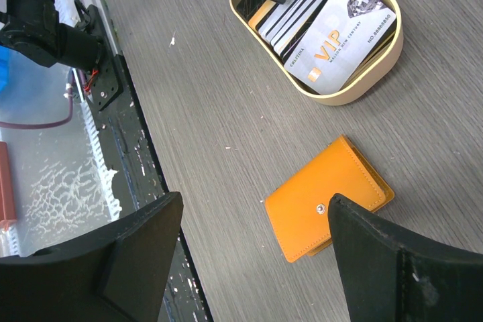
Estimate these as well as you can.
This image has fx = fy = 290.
Operator: From the jaws, how far left or right is the card holder near [338, 172]?
[1] right: 7 centimetres [2] left: 7 centimetres
Robot: 1
Operator: The oval tan tray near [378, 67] is on the left or the right of the end effector?
[1] right [2] left
Robot: 1
Operator: What depth would a depth sensor at the camera report for the card holder near [338, 172]?
[1] 16 centimetres [2] 40 centimetres [3] 63 centimetres [4] 25 centimetres
Robot: 4
Operator: i need the depth for the oval tan tray
[1] 23 centimetres [2] 49 centimetres [3] 104 centimetres
Robot: 1
